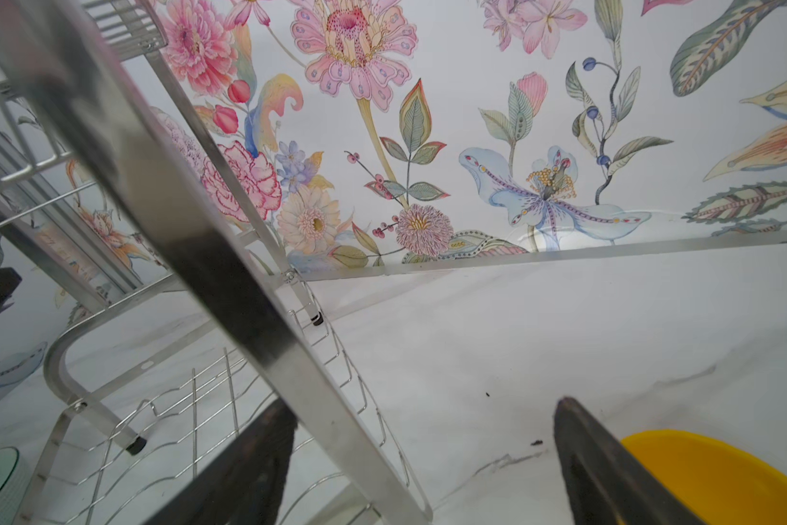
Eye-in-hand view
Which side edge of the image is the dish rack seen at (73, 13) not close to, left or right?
right

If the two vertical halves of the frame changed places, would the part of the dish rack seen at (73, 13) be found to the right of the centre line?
yes

